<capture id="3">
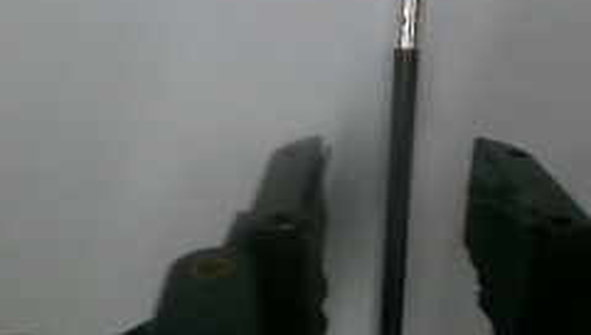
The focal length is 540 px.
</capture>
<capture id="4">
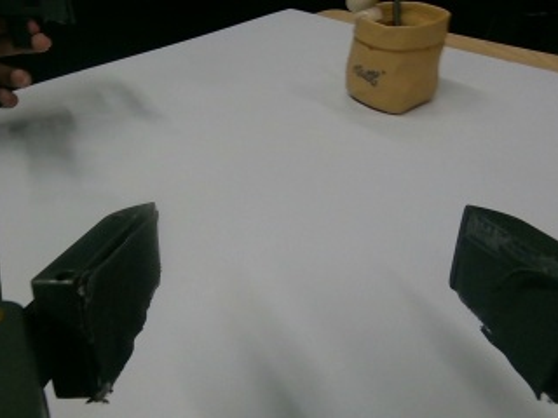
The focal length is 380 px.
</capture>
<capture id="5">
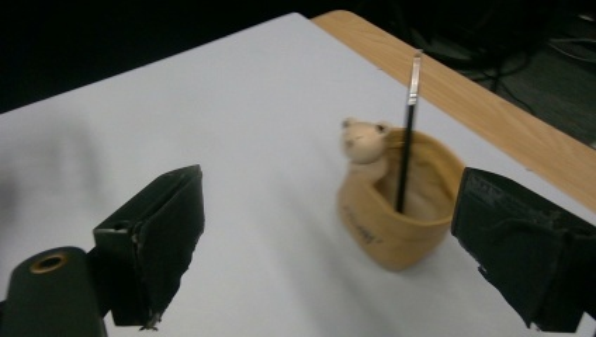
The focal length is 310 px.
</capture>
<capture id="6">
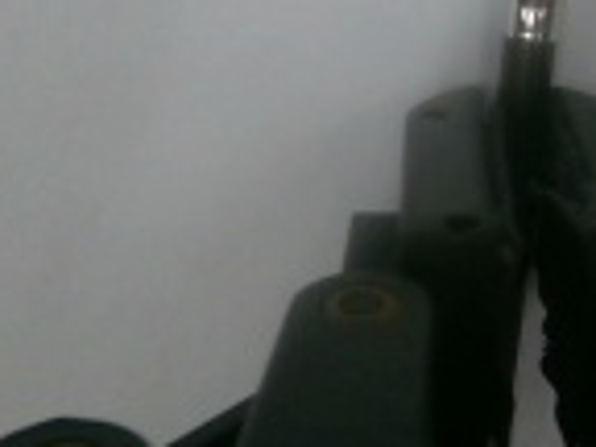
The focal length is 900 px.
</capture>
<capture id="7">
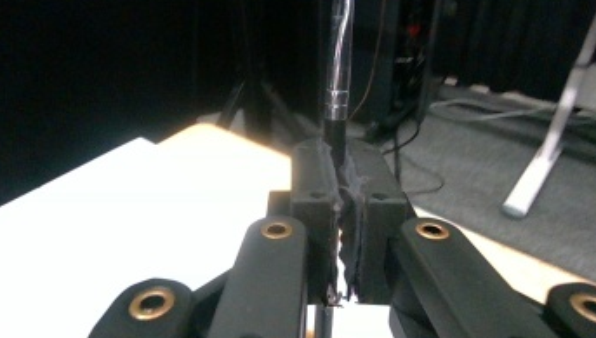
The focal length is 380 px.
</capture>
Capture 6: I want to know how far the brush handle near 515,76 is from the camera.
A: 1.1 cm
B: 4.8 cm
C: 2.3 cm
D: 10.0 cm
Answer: D
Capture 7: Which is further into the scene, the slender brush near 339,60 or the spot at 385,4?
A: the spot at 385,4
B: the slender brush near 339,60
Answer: A
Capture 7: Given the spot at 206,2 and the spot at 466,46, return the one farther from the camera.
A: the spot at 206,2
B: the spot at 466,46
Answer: B
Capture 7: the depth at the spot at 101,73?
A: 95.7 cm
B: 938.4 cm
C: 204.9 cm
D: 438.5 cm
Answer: A
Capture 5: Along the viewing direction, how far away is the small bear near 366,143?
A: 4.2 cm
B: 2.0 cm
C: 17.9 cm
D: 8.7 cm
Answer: C
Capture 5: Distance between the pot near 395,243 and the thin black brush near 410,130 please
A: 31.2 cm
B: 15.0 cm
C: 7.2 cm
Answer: C
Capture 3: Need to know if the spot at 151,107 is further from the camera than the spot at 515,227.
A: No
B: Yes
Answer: B
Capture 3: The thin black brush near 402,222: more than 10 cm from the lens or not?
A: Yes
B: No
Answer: A
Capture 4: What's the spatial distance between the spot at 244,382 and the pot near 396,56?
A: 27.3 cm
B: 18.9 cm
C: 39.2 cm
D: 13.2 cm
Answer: A
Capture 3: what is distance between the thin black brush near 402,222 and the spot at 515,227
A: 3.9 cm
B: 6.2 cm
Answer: B
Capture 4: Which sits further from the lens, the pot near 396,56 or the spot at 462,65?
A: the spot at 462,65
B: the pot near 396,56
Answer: A
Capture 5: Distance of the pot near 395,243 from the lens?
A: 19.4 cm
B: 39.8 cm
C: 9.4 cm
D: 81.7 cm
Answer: A
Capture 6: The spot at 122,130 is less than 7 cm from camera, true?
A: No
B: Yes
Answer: A
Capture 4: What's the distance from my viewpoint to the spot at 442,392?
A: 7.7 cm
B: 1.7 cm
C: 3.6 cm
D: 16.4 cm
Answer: D
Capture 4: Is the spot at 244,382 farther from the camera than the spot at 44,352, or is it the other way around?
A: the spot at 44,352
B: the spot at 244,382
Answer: B
